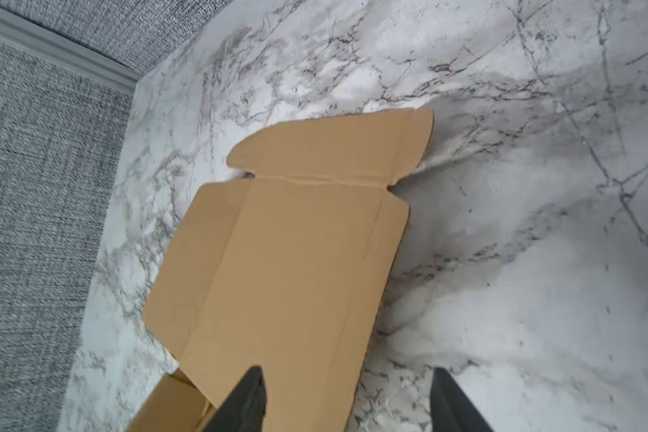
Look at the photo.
[request] Is my end effector aligned on the tan corrugated-cardboard paper box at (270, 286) inside 4cm? Return JSON.
[reply] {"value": false}
[request] Quick check: fingertips to the tan corrugated-cardboard paper box, along the approach axis, how far (centimetres)? Return JSON.
[reply] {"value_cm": 9.3}
